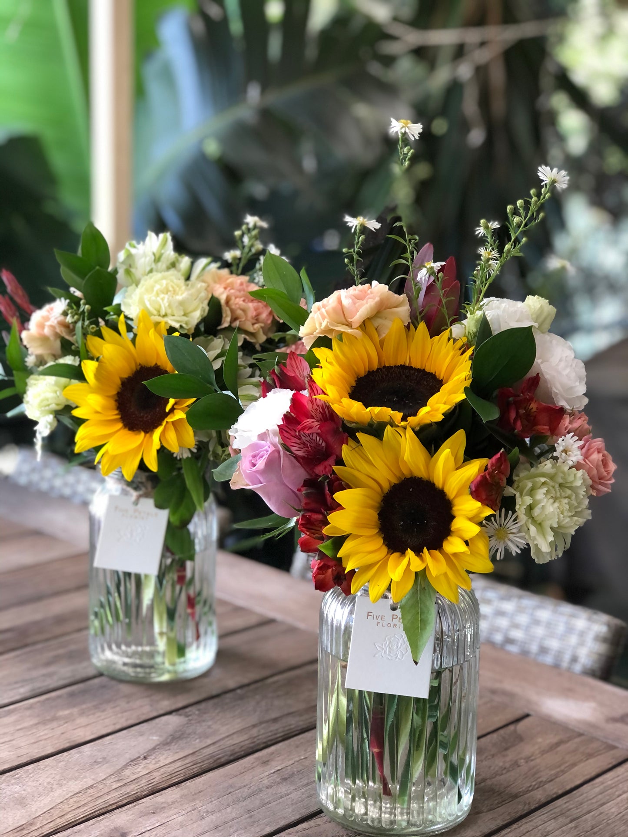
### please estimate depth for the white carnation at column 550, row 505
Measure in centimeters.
83.3cm

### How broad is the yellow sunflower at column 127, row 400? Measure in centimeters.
11.7cm

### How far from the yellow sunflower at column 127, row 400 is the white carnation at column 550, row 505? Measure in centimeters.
34.1cm

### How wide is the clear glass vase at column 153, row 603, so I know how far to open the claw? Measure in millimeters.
101mm

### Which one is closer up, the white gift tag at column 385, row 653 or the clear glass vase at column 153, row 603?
The white gift tag

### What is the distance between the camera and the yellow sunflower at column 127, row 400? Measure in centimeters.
101.6cm

